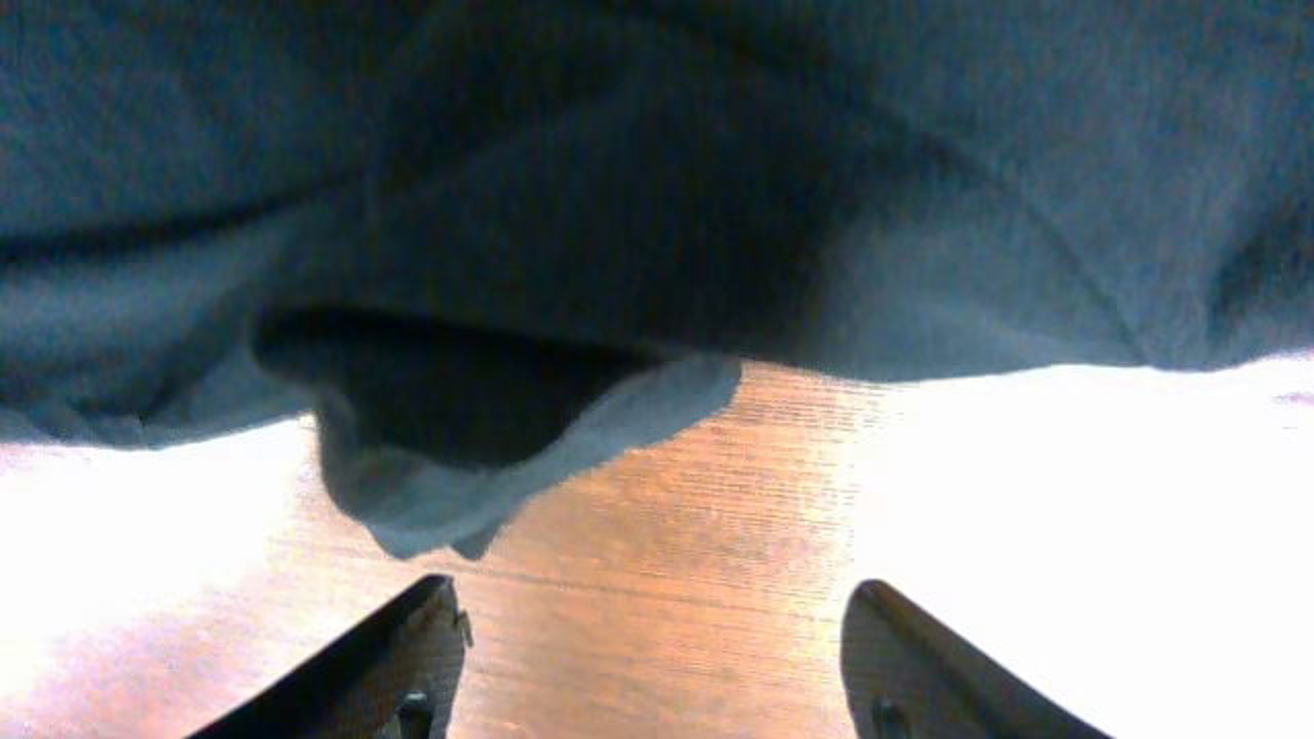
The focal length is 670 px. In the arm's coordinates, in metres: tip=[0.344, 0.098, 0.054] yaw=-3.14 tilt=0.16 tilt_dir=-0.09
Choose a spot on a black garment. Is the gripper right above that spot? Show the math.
Black garment: at (448, 218)
Where the gripper would land: (696, 414)
Error right in the picture: about -0.051 m
Error up in the picture: about 0.043 m
Picture right, in the arm's axes = (cos(yaw), sin(yaw)) = (cos(-3.14), sin(-3.14)) = (-1.000, -0.002)
Picture up, in the arm's axes = (-sin(yaw), cos(yaw)) = (0.002, -1.000)
Move = error right * picture right + error up * picture up = -0.051 * (-1.000, -0.002) + 0.043 * (0.002, -1.000) = (0.051, -0.043) m
New position = tip + move = (0.344, 0.098) + (0.051, -0.043) = (0.395, 0.055) m
Distance to move = sqrt(0.051^2 + (-0.043)^2) = 0.067 m
Lined up (within 0.02 m)? 0.067 >= 0.02, so no
